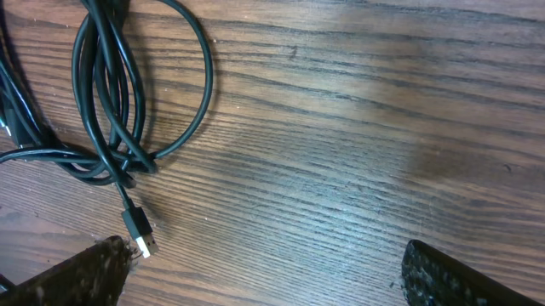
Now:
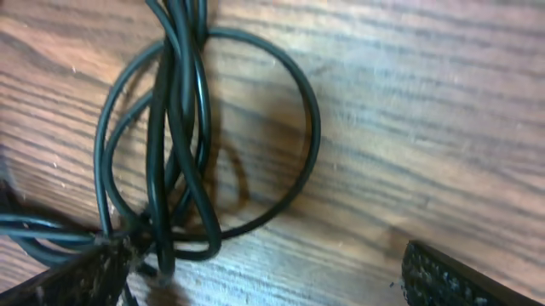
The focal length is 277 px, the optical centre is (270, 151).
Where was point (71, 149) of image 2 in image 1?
[59, 80]
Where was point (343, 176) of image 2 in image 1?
[224, 48]
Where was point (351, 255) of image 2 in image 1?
[249, 115]
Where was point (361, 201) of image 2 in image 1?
[244, 66]
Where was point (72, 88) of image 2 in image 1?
[41, 34]
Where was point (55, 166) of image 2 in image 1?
[56, 95]
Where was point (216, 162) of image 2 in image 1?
[139, 63]
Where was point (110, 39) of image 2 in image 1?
out of view
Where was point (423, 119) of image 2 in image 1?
out of view
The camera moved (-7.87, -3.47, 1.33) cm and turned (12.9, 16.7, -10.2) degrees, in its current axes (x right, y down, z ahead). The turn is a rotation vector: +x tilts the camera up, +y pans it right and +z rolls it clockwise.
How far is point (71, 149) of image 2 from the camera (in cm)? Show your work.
Match in image 1: (59, 80)
Lens distortion: small
Corrected for the turn = (59, 80) rotated by (-12.9, -16.7, 10.2) degrees = (-73, 78)
Shift in x = -73 - 71 = -144 px
Pixels from centre = -73 - 270 = -343 px
Depth = (focal length × move right - pixels from centre × move ahead) / shift = (277 × (-7.87) - (-343) × 1.33) / (-144) = (-2179.99 - (-456.19)) / (-144) = -1723.8 / (-144) = 12.0 cm
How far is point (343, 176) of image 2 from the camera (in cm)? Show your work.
Match in image 1: (224, 48)
Lens distortion: small
Corrected for the turn = (224, 48) rotated by (-12.9, -16.7, 10.2) degrees = (155, 95)
Shift in x = 155 - 343 = -188 px
Pixels from centre = 155 - 270 = -115 px
Depth = (focal length × move right - pixels from centre × move ahead) / shift = (277 × (-7.87) - (-115) × 1.33) / (-188) = (-2179.99 - (-152.95)) / (-188) = -2027.04 / (-188) = 10.8 cm
